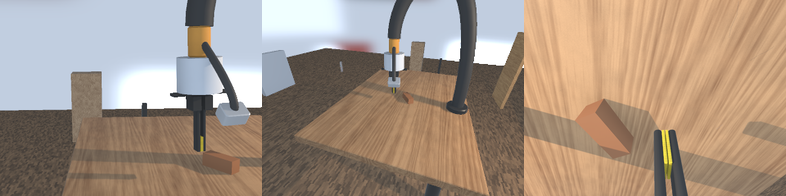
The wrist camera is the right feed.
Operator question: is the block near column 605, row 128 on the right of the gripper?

no

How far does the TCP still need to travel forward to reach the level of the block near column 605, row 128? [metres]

0.030 m

